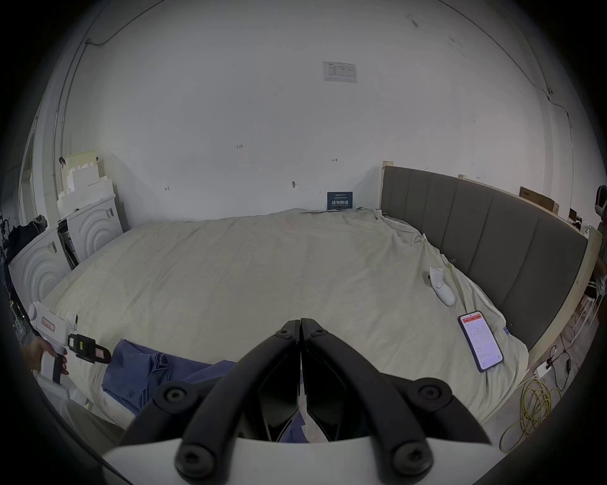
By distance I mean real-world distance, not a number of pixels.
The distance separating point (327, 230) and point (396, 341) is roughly 58 centimeters.
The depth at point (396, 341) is 31 centimeters.
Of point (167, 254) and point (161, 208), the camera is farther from point (161, 208).
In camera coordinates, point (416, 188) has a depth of 69 centimeters.
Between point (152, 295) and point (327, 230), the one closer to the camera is point (152, 295).
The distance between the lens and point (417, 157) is 106 centimeters.
